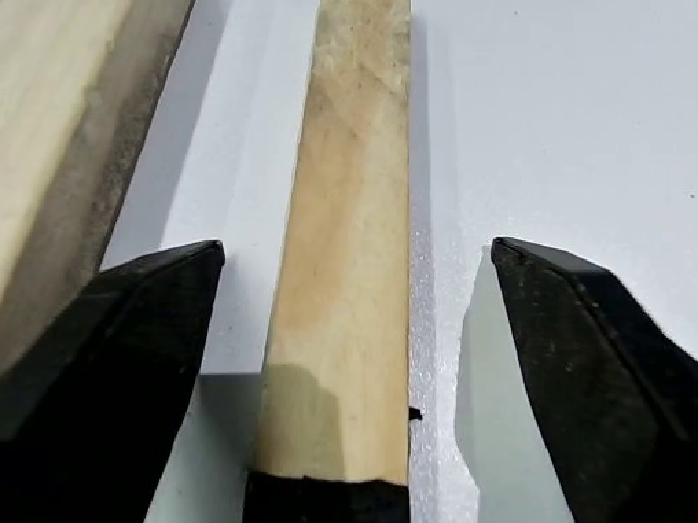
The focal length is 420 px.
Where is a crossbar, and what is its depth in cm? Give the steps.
Position in the image: (349, 224)
Edge pixels: (287, 227), (409, 231)
Size in the image = sqrt((409 - 287)^2 + (231 - 227)^2) = 122 px
Actual size: about 2.6 cm
Distance from the camera = focal length * actual size / size in the image = 420 * 2.6 / 122 = 9.0 cm
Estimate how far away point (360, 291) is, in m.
0.08
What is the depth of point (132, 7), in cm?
10.4
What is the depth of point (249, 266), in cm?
9.9
